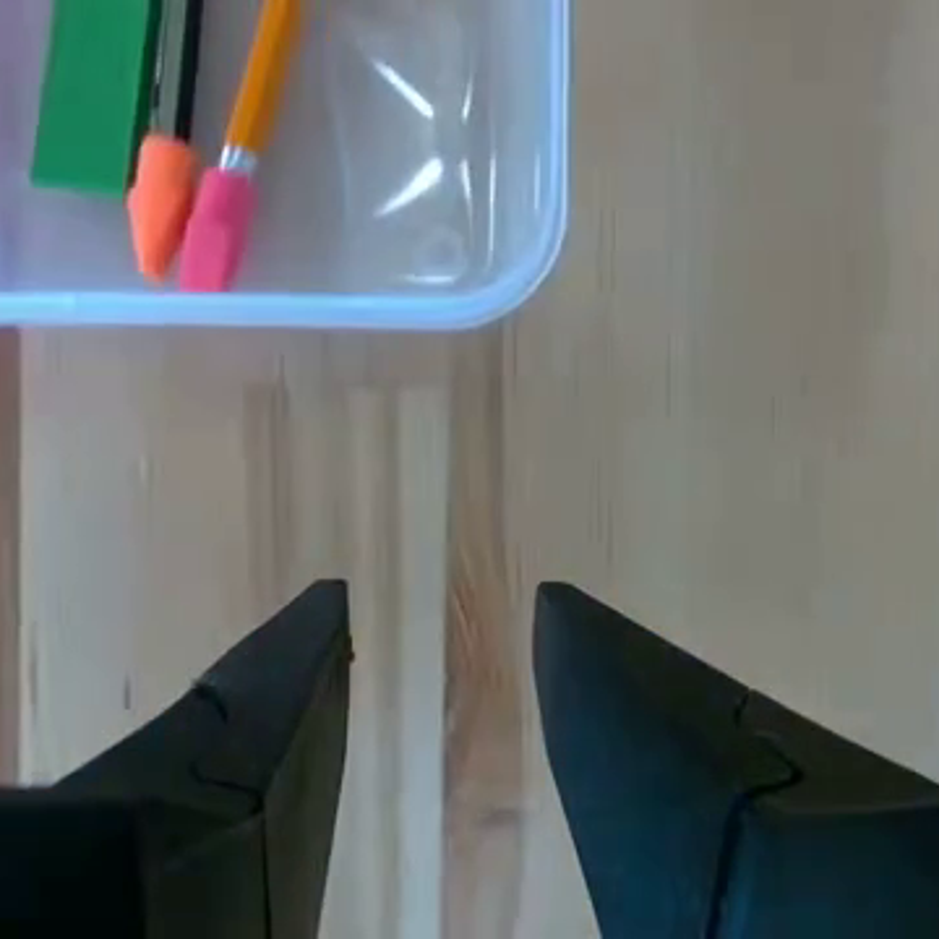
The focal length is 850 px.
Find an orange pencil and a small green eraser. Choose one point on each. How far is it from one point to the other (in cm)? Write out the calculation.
Orange pencil: at (225, 207), depth: about 15.6 cm
Small green eraser: at (103, 105), depth: about 15.9 cm
Difference in the image plane: about 3.2 cm
Depth difference = 15.9 - 15.6 = 0.3 cm
Total distance = sqrt(difference in the image plane^2 + depth difference^2) = sqrt(3.2^2 + 0.3^2) = 3.2 cm
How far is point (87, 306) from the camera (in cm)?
15.3
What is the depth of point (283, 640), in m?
0.085
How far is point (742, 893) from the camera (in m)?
0.059
